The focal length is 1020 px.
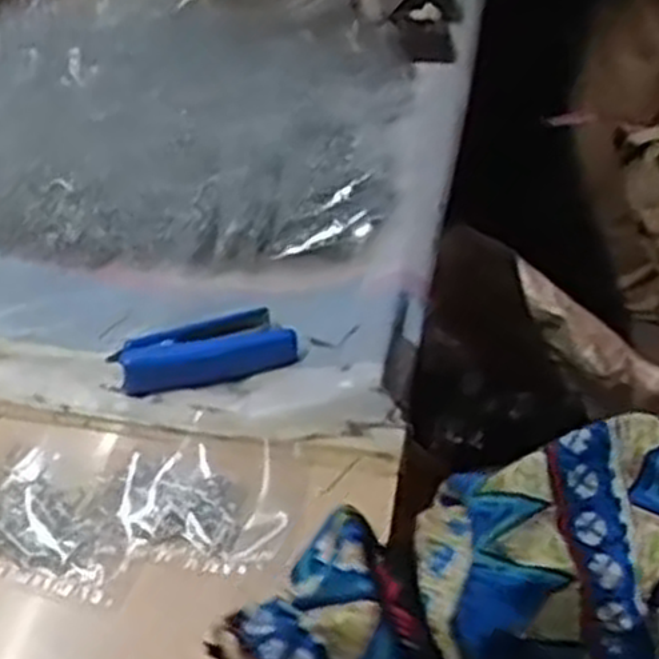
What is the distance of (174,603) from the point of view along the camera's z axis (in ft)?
1.515

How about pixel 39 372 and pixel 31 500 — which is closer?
pixel 31 500

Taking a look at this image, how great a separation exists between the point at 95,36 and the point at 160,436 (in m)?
0.406

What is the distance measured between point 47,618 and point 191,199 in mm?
301

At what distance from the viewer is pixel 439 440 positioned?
3.028ft

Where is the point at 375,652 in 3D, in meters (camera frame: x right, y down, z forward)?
(0.015, 0.106, 0.341)

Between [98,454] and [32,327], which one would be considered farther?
[32,327]

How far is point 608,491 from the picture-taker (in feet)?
1.177

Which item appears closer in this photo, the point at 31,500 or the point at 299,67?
the point at 31,500

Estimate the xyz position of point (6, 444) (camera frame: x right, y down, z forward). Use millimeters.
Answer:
(-167, 59, 528)

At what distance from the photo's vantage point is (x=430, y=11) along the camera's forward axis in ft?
3.076

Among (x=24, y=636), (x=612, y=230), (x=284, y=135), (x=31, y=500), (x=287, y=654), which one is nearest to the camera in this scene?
(x=287, y=654)

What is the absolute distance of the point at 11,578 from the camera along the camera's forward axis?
0.464 m

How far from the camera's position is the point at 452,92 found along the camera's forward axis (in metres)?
0.899

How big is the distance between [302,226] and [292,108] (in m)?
0.105

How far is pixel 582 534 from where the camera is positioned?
0.354 meters

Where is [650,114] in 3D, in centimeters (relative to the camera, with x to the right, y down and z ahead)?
(47.8, -32.1, 150.9)

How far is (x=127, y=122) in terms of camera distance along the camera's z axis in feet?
2.290

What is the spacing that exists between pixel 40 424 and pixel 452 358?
0.544 meters

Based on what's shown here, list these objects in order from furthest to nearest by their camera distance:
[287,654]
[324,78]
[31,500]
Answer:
[324,78] → [31,500] → [287,654]

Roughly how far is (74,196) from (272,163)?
0.132 metres

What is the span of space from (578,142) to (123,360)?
3.174ft

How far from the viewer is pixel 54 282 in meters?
0.648
